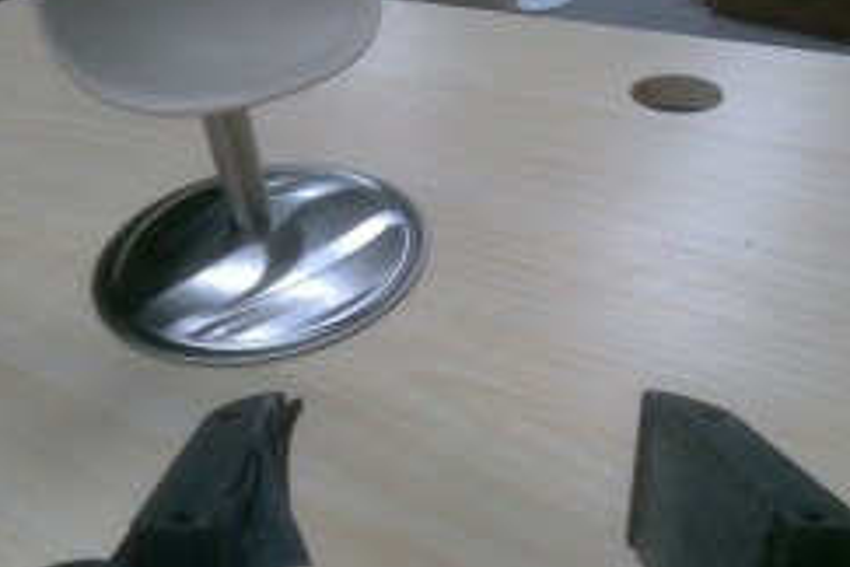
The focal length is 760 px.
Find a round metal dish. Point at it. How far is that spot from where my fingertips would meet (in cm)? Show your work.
Where the fingertips would meet: at (454, 443), depth ≈ 11.2 cm
Round metal dish: at (218, 292), depth ≈ 31.8 cm
Forward = object depth − fingertip depth = 31.8 − 11.2 = 20.6 cm
Right of the fingertips ≈ -8.2 cm
Down from the fingertips ≈ -5.1 cm
Straight-line distance = √(forward² + right² + down²) = √(20.6² + (-8.2)² + (-5.1)²) = 22.8 cm
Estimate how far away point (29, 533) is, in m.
0.245
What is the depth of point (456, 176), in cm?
37.6
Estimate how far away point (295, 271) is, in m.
0.325
